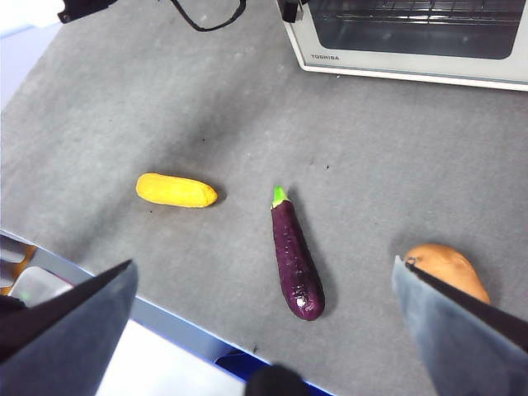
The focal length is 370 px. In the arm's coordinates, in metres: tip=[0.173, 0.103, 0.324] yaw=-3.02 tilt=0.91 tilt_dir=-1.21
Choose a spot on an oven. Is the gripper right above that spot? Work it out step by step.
Oven: at (470, 41)
Spot straight below the gripper: (353, 357)
Offset right in the picture ≈ 0.166 m
Offset up in the picture ≈ 0.300 m
Picture right, in the arm's axes = (cos(yaw), sin(yaw)) = (cos(-3.02), sin(-3.02)) = (-0.993, -0.121)
Picture up, in the arm's axes = (-sin(yaw), cos(yaw)) = (0.121, -0.993)
Move = offset right × picture right + offset up × picture up = 0.166 × (-0.993, -0.121) + 0.300 × (0.121, -0.993) = (-0.129, -0.318) m
Goal = tip + move = (0.173, 0.103) + (-0.129, -0.318) = (0.044, -0.215) m
Length of the move = √((-0.129)² + (-0.318)²) = 0.343 m
Lined up (within 0.02 m)? 0.343 ≥ 0.02, so no
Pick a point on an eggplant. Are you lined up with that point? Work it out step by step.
Eggplant: at (301, 285)
Spot straight below the gripper: (353, 357)
Offset right in the picture ≈ -0.045 m
Offset up in the picture ≈ 0.070 m
Picture right, in the arm's axes = (cos(yaw), sin(yaw)) = (cos(-3.02), sin(-3.02)) = (-0.993, -0.121)
Picture up, in the arm's axes = (-sin(yaw), cos(yaw)) = (0.121, -0.993)
Move = offset right × picture right + offset up × picture up = -0.045 × (-0.993, -0.121) + 0.070 × (0.121, -0.993) = (0.053, -0.064) m
Goal = tip + move = (0.173, 0.103) + (0.053, -0.064) = (0.226, 0.039) m
Length of the move = √(0.053² + (-0.064)²) = 0.083 m
Lined up (within 0.02 m)? 0.083 ≥ 0.02, so no
